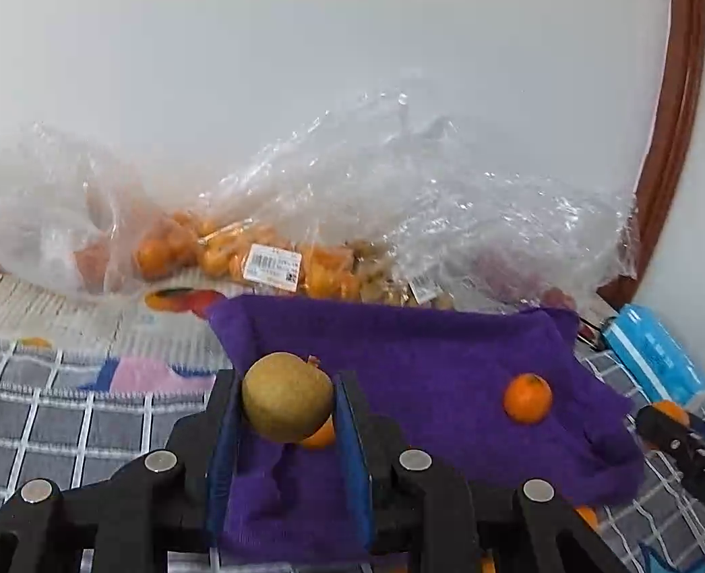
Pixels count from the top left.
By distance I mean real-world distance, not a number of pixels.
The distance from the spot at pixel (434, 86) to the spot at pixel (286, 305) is 318mm.
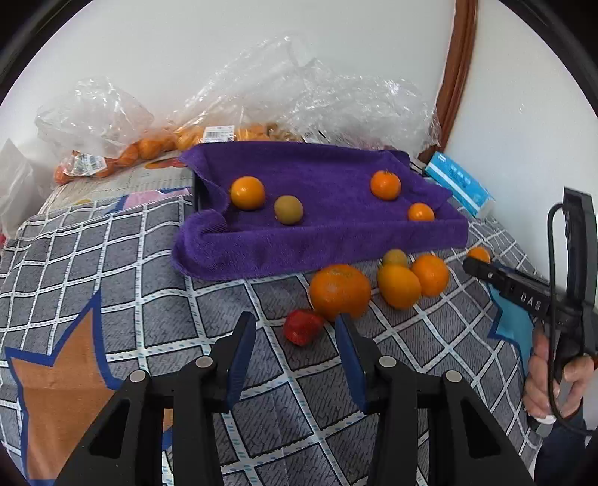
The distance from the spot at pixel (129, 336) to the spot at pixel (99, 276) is 70mm.
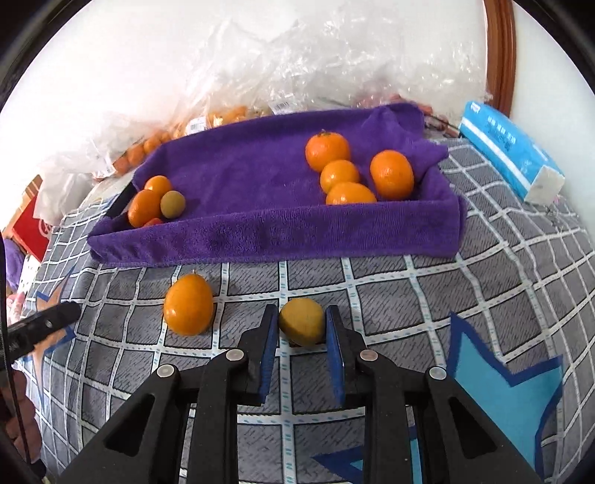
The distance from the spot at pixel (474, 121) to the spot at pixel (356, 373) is 331mm.
